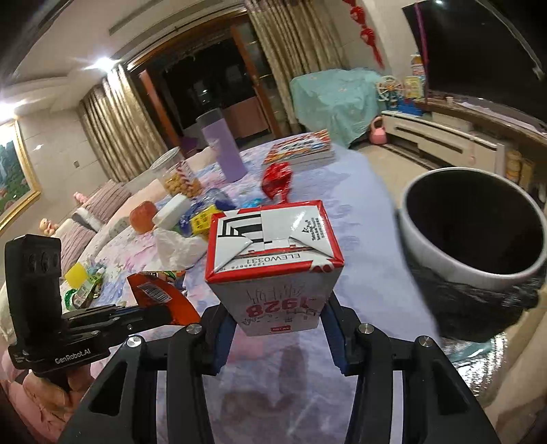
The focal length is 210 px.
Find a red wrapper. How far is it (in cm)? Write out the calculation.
Position in the image: (278, 175)
Opposite edges: (262, 179), (290, 183)
Span in the image = √((290 − 262)² + (183 − 179)²) = 28 px
Actual span ≈ 4.6 cm
Depth = focal length × actual span ÷ span in the image = 210 × 4.6 ÷ 28 = 34.5 cm
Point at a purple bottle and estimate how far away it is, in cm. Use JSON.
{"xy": [215, 130], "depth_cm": 44.9}
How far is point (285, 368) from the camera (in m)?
0.14
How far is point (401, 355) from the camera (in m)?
0.06
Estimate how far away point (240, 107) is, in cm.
316.2
